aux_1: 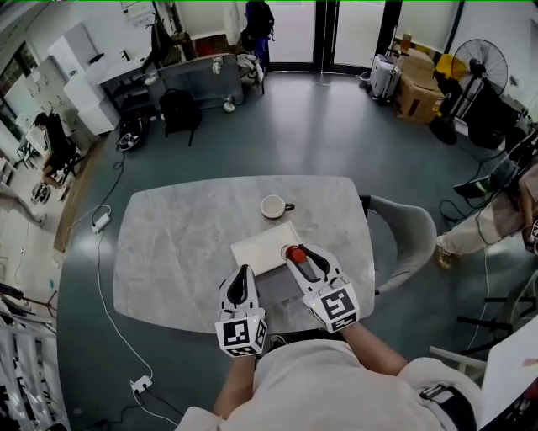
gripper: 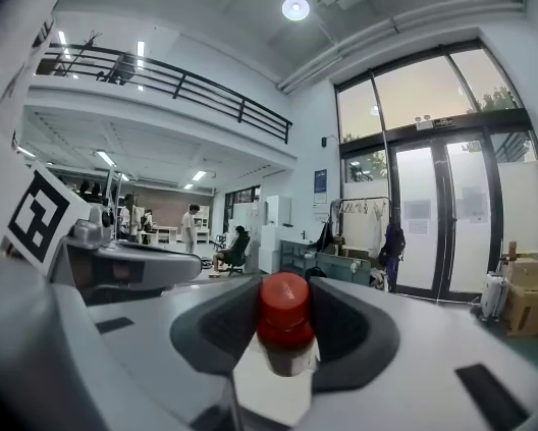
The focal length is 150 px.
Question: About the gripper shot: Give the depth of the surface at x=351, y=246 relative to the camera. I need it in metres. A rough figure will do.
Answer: 2.5

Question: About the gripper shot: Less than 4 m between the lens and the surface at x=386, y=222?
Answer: Yes

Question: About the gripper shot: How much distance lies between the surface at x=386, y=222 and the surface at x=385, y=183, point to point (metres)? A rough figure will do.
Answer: 0.7

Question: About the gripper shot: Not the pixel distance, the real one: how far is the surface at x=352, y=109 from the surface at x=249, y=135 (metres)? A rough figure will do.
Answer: 2.3

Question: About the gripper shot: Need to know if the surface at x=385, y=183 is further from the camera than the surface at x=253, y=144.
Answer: No

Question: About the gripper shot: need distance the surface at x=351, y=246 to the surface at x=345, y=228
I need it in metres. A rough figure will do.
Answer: 0.3

